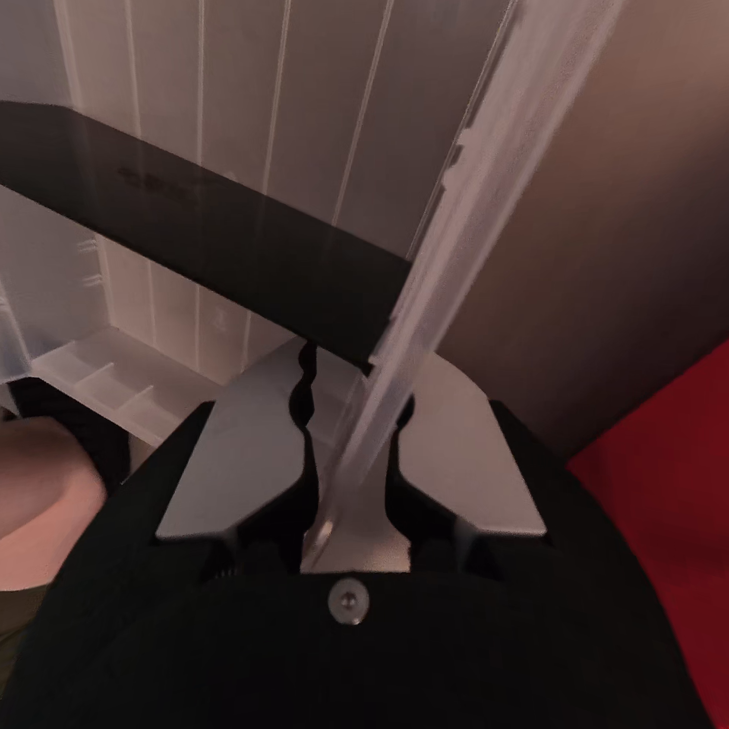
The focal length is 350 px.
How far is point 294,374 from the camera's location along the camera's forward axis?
104 millimetres

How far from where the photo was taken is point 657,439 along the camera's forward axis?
0.119m

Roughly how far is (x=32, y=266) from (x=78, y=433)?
0.202 m

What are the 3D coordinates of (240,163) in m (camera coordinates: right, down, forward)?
(-0.054, -0.087, 0.148)

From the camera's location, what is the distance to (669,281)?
118 millimetres

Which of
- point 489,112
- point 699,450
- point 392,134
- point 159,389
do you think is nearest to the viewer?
point 489,112

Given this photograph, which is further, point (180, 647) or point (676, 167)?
point (676, 167)

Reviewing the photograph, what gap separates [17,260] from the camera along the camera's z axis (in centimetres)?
17.6

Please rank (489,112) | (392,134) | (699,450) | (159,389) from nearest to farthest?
(489,112) → (699,450) → (392,134) → (159,389)

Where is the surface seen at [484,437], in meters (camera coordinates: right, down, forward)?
(0.028, 0.017, 0.084)

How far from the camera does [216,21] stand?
123mm

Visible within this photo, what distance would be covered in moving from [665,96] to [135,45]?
0.189 metres

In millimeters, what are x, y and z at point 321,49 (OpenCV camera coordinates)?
(-15, -108, 117)

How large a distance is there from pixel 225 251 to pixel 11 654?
1.650 ft

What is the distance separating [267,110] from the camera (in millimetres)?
133

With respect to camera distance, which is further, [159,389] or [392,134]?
[159,389]

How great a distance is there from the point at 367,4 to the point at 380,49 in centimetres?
1.2

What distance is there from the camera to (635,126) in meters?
0.101

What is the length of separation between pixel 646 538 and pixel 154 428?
0.229 meters

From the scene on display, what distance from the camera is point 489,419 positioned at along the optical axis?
9.0 centimetres

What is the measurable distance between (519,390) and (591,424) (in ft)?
0.107

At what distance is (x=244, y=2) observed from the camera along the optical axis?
117 mm

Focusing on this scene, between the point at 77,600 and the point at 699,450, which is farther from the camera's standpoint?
the point at 699,450
